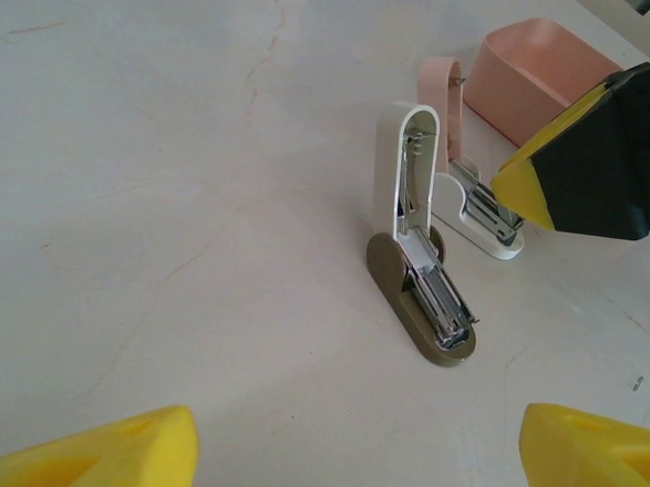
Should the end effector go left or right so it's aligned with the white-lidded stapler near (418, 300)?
right
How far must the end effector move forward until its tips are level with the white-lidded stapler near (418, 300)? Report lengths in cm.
9.7
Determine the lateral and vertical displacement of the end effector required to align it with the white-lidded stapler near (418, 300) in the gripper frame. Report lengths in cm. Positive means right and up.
2.7, -2.5
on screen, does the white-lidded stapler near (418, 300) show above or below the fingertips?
above
